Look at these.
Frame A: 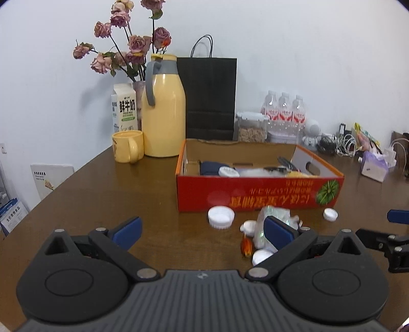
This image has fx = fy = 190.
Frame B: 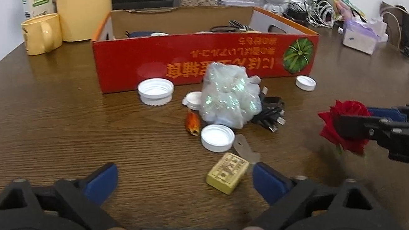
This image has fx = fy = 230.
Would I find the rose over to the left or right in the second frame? right
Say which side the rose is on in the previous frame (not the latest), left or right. left
